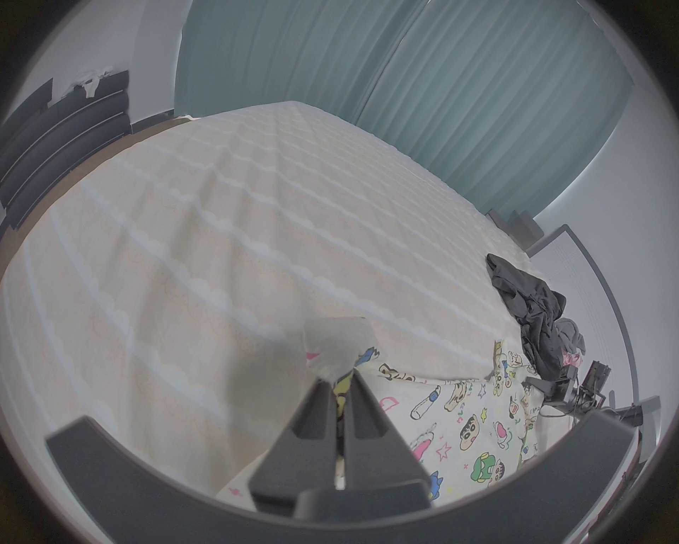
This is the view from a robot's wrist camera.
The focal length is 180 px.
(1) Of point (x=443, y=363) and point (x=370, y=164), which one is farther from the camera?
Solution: It's point (x=370, y=164).
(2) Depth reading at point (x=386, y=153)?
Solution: The depth is 27.0 inches.
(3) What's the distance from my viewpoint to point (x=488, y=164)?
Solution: I'd estimate 38.0 inches.
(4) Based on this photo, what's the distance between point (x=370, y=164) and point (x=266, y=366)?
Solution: roughly 22.8 inches
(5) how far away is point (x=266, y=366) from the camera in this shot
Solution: Maybe 5.5 inches.
